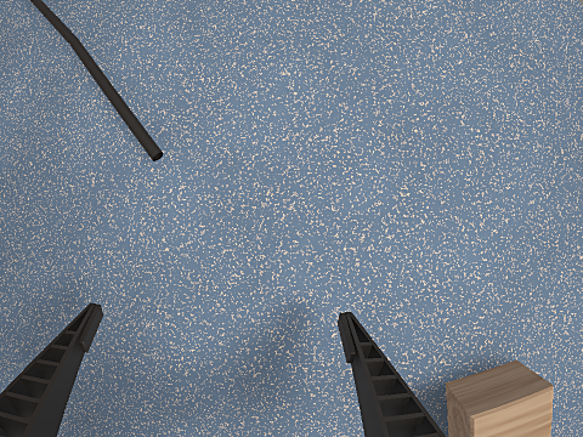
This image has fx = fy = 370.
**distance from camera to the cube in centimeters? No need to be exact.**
11

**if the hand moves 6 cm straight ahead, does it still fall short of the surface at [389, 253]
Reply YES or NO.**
NO

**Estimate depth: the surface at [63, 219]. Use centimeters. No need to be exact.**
20

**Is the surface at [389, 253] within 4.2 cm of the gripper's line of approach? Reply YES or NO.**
NO

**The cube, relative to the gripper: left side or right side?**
right

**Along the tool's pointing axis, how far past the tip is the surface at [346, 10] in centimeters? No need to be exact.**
10

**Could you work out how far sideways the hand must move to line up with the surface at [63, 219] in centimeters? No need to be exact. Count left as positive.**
+10

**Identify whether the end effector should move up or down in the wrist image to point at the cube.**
down

